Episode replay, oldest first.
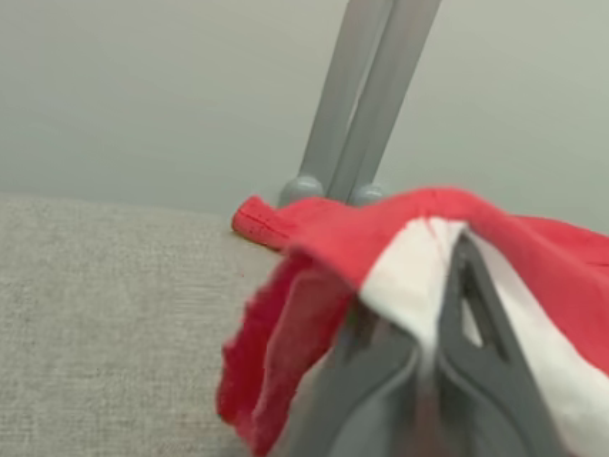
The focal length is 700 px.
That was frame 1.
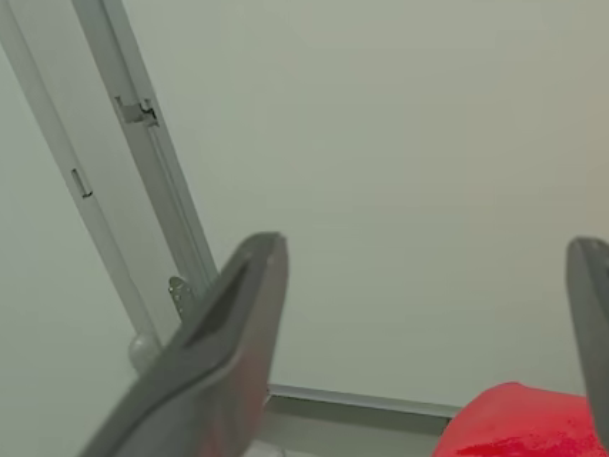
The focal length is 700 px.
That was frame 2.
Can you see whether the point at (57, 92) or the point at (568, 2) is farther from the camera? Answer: The point at (57, 92).
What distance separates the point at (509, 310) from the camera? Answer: 29.3in.
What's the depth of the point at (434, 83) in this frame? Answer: 25.7in.
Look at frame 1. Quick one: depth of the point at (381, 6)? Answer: 22.8in.
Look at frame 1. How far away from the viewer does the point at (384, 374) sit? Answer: 2.9in.
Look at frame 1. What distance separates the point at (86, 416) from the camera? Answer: 8.5in.
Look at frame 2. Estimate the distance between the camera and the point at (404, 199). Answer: 29.1in.
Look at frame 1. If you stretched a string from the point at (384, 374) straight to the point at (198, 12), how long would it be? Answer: 20.7in.
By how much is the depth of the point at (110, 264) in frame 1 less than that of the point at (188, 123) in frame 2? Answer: 21.3in.
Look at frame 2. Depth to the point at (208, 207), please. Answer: 34.8in.
